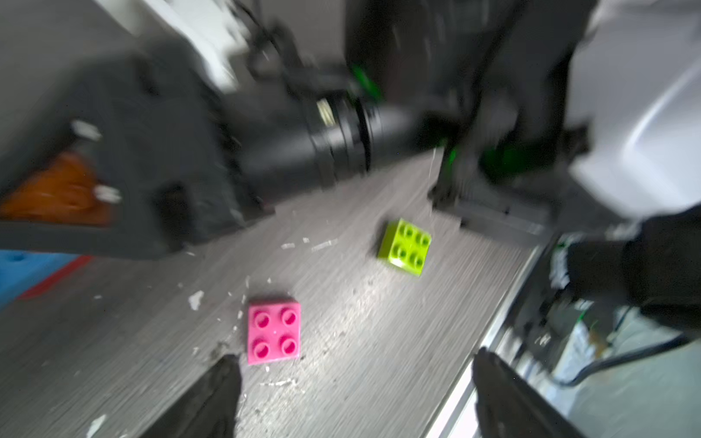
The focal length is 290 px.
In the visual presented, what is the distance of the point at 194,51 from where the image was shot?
10.0 centimetres

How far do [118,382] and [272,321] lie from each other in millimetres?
87

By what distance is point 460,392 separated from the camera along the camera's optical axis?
25.5cm

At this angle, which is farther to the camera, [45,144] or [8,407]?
[8,407]

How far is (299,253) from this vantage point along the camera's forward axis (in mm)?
214

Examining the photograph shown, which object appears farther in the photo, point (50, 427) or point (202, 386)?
point (50, 427)

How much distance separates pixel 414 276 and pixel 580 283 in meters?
0.170

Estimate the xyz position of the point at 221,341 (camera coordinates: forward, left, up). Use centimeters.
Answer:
(18.9, 8.2, -7.3)

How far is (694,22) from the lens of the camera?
84mm

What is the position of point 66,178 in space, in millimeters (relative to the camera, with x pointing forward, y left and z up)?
(116, 112, 15)

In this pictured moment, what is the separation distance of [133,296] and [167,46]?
0.465 ft

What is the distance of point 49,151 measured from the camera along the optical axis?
102 millimetres

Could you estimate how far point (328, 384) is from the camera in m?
0.212

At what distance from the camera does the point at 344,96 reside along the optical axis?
0.124m

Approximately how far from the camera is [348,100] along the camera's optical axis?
123 mm

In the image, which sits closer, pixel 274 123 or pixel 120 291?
pixel 274 123

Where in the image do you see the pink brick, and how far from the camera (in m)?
(273, 332), 0.183 m

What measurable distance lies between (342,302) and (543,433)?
6.56 inches
